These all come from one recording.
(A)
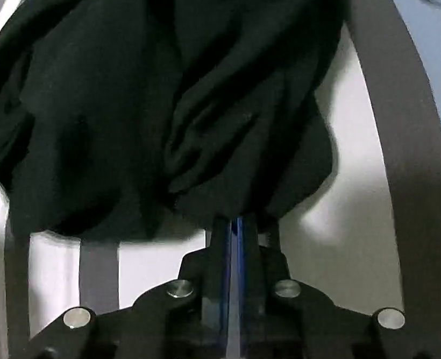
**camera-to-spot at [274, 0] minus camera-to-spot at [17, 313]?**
Approximately -73 millimeters

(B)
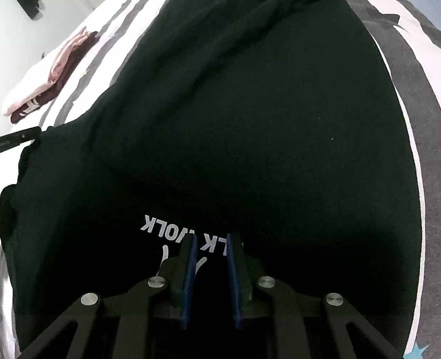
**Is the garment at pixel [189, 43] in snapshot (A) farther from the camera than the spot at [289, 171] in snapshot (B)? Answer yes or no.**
Yes

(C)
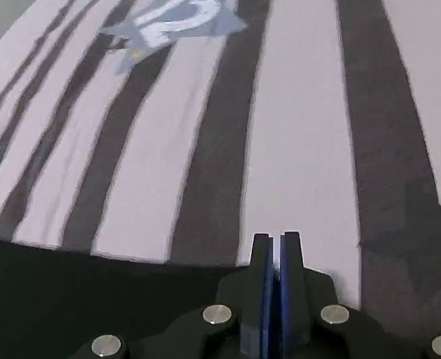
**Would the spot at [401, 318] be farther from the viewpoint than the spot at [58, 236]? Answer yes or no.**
No

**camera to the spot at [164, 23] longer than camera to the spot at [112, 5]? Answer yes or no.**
No

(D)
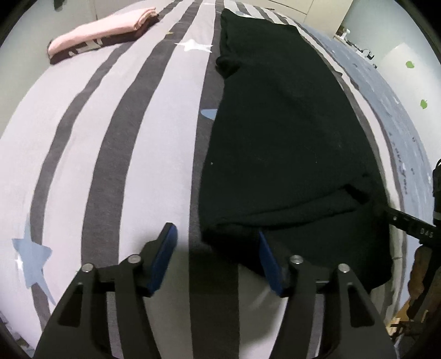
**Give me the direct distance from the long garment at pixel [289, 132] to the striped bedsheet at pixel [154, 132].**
Approximately 128 millimeters

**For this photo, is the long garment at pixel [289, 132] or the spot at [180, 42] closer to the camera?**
The long garment at pixel [289, 132]

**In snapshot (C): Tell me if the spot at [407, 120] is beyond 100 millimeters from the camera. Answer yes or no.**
Yes

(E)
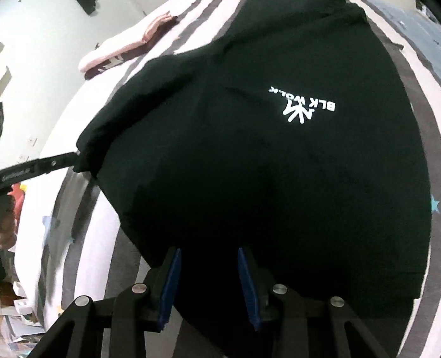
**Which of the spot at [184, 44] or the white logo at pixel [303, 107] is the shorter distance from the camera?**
The white logo at pixel [303, 107]

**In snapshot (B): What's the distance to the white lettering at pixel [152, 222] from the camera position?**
Approximately 124 millimeters

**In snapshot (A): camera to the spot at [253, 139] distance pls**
Approximately 144 millimeters

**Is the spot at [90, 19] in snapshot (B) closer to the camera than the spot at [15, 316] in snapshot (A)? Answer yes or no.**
No

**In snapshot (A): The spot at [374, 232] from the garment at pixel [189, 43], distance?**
Approximately 130 millimeters

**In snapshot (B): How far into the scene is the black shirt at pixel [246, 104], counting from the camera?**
Approximately 133 millimeters

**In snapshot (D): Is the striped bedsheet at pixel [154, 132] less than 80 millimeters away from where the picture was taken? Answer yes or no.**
No

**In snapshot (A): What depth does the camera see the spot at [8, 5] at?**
Approximately 401 millimeters

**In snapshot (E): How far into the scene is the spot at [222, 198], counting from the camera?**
Approximately 148 millimeters

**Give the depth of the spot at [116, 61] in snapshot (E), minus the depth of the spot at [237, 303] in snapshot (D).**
288 millimeters

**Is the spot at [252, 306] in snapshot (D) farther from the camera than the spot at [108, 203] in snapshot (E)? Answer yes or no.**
No

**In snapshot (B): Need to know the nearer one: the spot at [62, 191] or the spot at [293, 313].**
The spot at [293, 313]

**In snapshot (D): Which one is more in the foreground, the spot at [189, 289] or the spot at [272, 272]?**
The spot at [272, 272]

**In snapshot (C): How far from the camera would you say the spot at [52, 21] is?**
Approximately 581 millimeters

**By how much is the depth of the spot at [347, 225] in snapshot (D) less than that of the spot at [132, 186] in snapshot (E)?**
58 millimeters

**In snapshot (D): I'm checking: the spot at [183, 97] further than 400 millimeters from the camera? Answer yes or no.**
No

